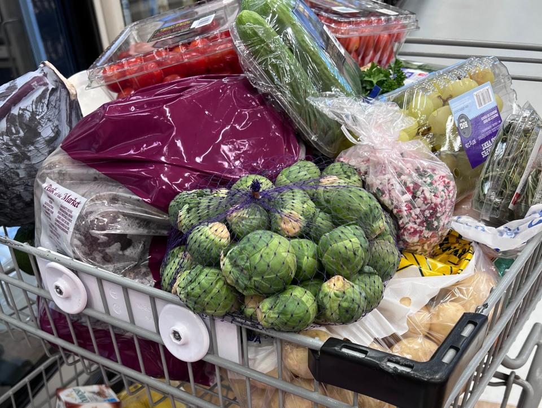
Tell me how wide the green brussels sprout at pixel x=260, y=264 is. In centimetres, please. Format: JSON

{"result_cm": 5.3}

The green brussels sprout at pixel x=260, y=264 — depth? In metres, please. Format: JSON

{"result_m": 0.623}

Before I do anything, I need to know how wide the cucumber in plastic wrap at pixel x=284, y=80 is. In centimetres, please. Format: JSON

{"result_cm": 4.7}

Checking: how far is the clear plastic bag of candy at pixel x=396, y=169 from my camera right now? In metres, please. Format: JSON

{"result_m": 0.772}

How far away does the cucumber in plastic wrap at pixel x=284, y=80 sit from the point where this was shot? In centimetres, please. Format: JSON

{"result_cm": 82.4}

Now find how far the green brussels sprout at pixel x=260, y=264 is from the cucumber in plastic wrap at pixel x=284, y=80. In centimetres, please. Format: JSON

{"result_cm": 27.2}

